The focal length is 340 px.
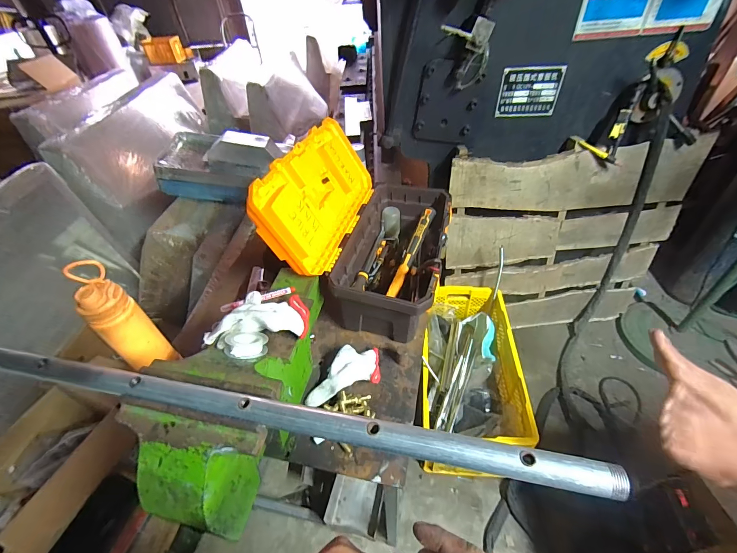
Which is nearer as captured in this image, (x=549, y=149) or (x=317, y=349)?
(x=317, y=349)

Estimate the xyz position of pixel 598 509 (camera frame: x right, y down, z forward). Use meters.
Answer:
(0.771, 0.781, 1.141)

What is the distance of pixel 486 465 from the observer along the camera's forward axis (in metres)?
0.35

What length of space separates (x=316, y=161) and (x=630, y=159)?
116.2cm

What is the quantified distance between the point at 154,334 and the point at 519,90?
1.26 m

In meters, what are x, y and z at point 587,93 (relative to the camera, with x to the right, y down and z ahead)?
(0.742, -0.618, 1.152)

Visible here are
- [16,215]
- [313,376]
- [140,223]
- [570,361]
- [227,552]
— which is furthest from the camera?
[140,223]

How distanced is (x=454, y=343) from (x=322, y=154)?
3.247 ft

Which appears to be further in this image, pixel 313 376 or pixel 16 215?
pixel 16 215

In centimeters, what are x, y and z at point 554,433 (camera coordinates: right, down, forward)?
(76.5, 64.5, 139.9)

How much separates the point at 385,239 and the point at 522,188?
663 millimetres

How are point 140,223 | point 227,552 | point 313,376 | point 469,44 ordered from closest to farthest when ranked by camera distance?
point 313,376
point 469,44
point 227,552
point 140,223

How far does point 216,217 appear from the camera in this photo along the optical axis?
1.55m

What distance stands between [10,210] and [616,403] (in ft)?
8.40

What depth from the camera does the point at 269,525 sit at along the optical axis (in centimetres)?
115.5

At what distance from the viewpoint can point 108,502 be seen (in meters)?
1.06

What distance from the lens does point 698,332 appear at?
5.348ft

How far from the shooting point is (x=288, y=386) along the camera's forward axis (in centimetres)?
59.8

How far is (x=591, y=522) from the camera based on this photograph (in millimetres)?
1133

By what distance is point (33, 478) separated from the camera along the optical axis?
103.7cm

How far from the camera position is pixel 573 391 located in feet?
4.96

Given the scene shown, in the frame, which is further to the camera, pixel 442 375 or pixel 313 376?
pixel 442 375

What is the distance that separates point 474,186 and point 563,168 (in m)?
0.32
